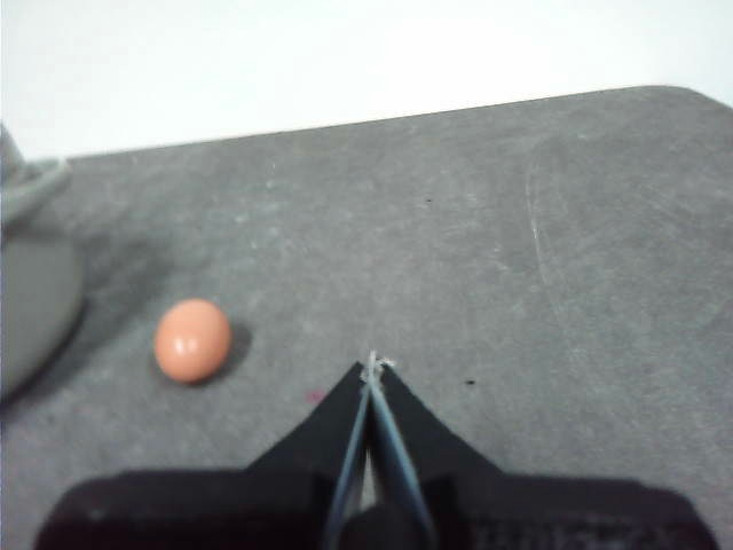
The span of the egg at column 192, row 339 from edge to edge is 2 in.
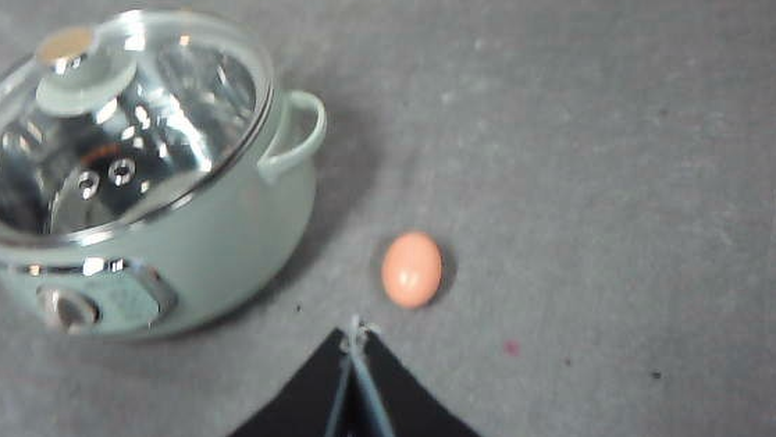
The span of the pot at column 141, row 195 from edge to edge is 9 in.
